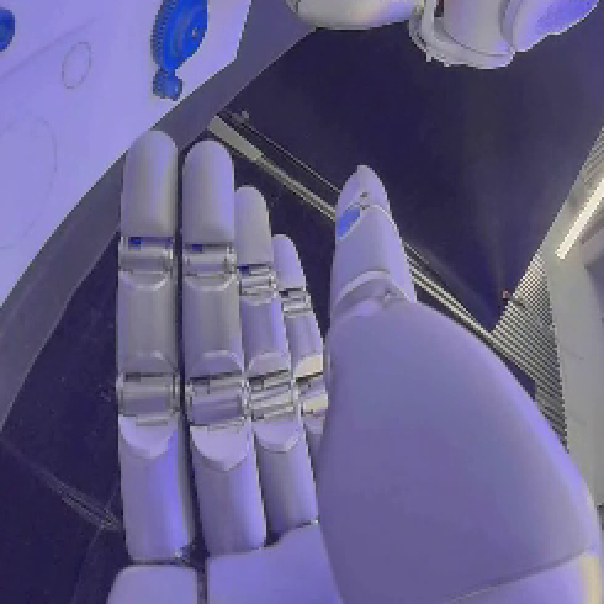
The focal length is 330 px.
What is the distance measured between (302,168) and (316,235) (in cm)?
25.5

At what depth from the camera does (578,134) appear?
95.2 centimetres

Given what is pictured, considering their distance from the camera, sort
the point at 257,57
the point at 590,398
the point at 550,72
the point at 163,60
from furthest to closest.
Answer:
the point at 590,398, the point at 550,72, the point at 257,57, the point at 163,60

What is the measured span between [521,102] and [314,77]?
0.748 m

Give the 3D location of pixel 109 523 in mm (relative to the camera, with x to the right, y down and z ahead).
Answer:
(-457, 387, 642)

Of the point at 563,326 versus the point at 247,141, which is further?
the point at 563,326

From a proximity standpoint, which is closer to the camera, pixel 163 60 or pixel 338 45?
pixel 163 60

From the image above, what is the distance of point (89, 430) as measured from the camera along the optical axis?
68.3 cm

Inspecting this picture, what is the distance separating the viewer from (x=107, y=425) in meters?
0.706

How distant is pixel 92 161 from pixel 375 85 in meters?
0.996

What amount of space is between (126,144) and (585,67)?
1.460 meters

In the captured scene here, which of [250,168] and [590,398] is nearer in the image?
[250,168]

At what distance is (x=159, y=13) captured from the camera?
21.0 centimetres

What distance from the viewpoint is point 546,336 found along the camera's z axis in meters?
1.462

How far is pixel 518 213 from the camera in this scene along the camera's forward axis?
1131 millimetres

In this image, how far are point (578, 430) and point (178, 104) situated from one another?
1981mm

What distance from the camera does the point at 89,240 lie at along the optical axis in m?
0.283

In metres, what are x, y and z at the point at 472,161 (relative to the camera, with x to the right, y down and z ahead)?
(0.608, -0.426, 1.070)

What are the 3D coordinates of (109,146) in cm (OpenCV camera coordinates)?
(-16.0, -9.9, 24.3)

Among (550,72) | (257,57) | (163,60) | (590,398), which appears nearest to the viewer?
(163,60)

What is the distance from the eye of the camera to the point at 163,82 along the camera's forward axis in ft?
0.834

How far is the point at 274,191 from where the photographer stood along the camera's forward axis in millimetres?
936

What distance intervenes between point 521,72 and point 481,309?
774mm
